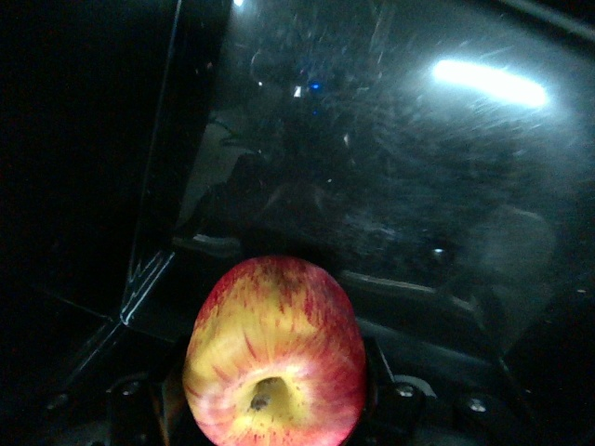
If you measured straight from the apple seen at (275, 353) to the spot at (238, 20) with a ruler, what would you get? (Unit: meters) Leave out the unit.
0.127
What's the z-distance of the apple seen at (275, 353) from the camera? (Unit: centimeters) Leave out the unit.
11.8
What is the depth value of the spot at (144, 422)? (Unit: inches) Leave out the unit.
3.5
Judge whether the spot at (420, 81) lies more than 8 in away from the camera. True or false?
false
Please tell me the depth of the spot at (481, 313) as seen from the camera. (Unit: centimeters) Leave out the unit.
18.8
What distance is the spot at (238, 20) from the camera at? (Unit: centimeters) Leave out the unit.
14.3
